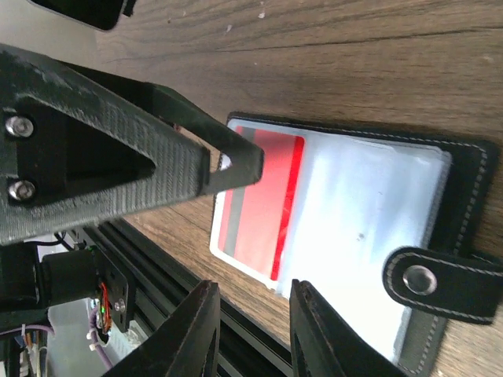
Lining up with the card holder at pixel <474, 156> — what's the left/right and up/down move for the gripper, in cm? Format: JSON Use signs: + is right and down. -> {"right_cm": 8.3, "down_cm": -3.4}
Going 8 cm along the direction the fingers point: short of the card holder at pixel <474, 156> still? Format: JSON -> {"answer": false}
How far are the fingers' ends from the red credit card at pixel <257, 210>, in cm? Format: JSON -> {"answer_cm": 9.6}
